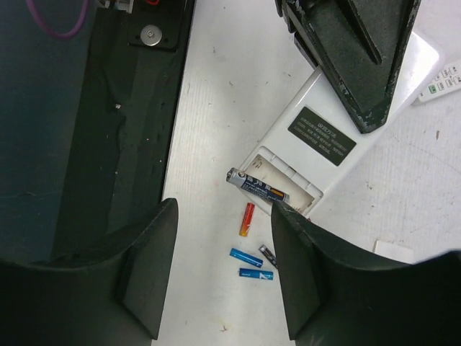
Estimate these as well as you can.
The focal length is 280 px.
Q1. If the dark grey battery seen at (x=238, y=178) and the remote control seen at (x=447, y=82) swapped places, which way would the dark grey battery seen at (x=238, y=178) have to move across the image, left or right?
A. left
B. right
A1. B.

Q2. A crop window is centered on the dark grey battery seen at (x=238, y=178). To re-center it on the remote control, which way should it slide, right or left?
A. left
B. right
A2. B.

Q3. Trimming the picture strip by strip from its top, does the remote control survive longer than the dark grey battery seen at (x=238, y=178)?
A. yes
B. no
A3. B.

Q4. With fake shallow focus locked on the nearest part of the scene, which of the remote control or the dark grey battery seen at (x=238, y=178) would look softer?
A. the dark grey battery
B. the remote control
A4. B.

